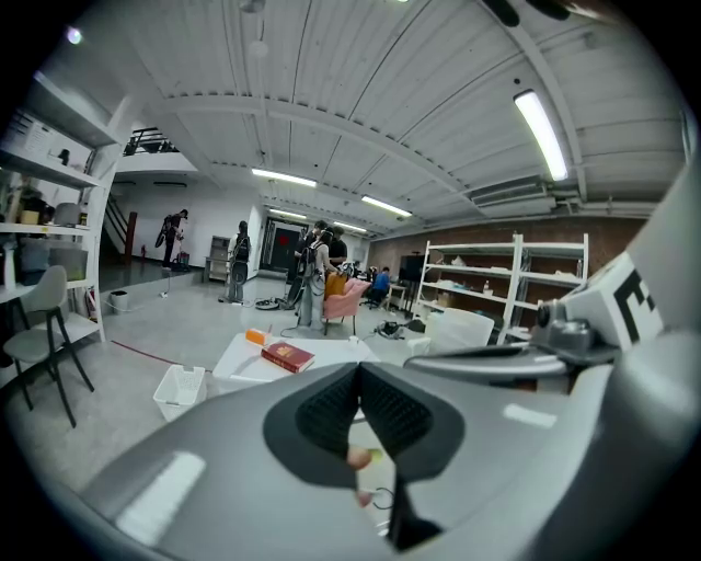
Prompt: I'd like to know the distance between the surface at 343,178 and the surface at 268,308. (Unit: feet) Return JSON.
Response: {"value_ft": 9.8}

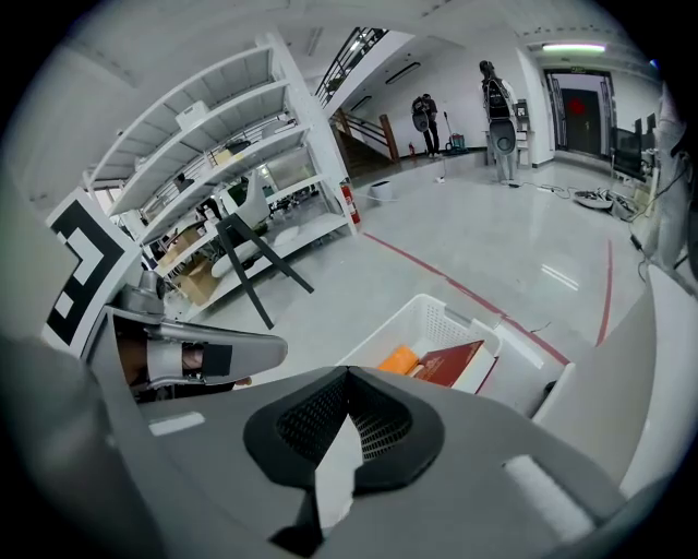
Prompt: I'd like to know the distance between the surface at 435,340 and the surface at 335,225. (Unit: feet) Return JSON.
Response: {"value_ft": 4.1}

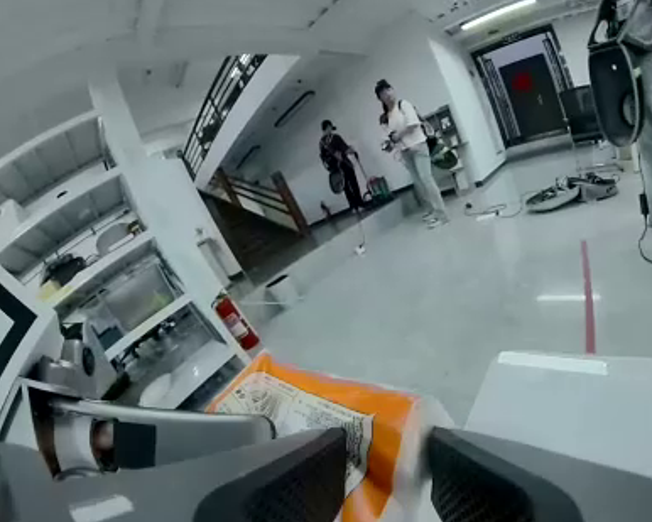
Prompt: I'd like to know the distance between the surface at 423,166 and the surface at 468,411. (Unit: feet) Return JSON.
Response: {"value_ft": 8.3}

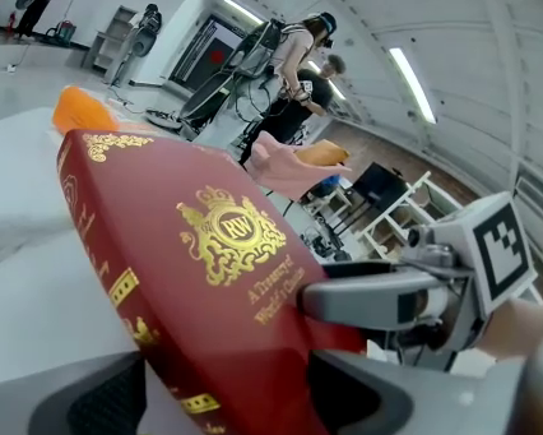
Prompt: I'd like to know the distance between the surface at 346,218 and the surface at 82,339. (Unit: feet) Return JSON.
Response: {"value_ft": 14.0}

